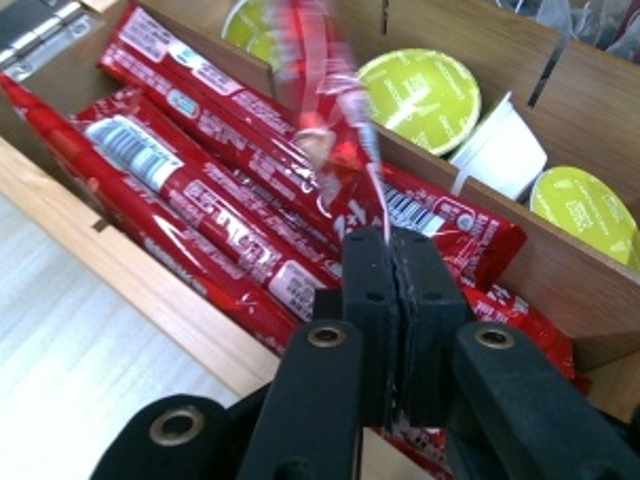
Operator: Please report the distance between the lens and the small white cup at pixel (501, 151). Not visible? Then just say 'n/a'.
Robot: Approximately 15.7 cm.
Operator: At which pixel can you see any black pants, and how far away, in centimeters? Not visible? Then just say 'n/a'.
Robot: n/a
Operator: Distance, the spot at pixel (222, 62) to the spot at pixel (136, 41)?
Robot: Approximately 3.3 cm.
